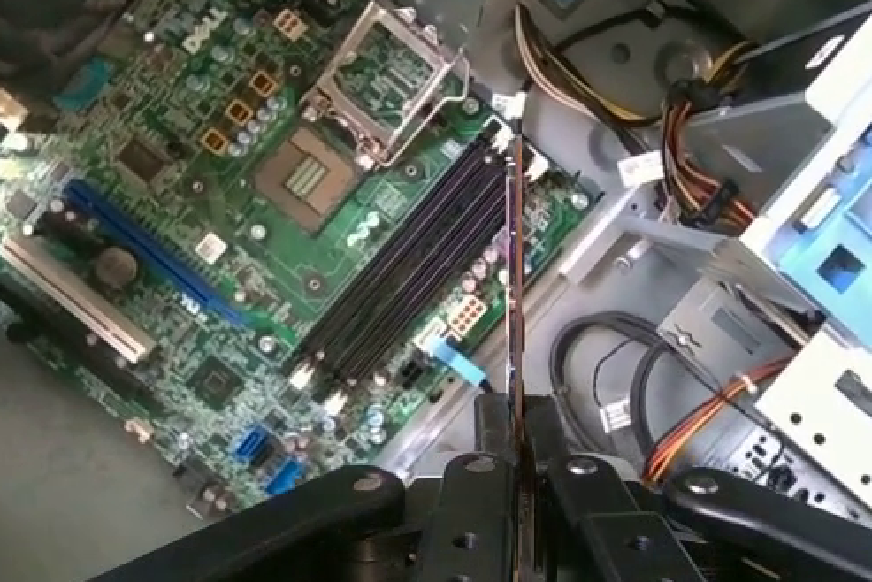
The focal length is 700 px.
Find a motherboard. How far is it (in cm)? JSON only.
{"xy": [255, 207], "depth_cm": 34.8}
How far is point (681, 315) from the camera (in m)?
0.314
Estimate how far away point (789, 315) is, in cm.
25.8
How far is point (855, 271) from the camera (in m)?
0.203
